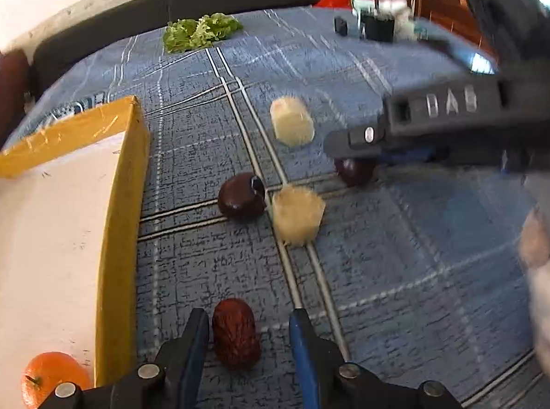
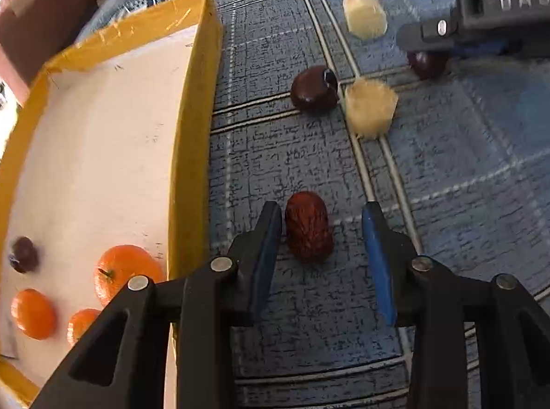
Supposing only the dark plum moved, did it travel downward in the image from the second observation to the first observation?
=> yes
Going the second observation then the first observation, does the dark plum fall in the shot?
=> yes
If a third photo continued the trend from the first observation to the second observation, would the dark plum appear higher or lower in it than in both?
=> higher
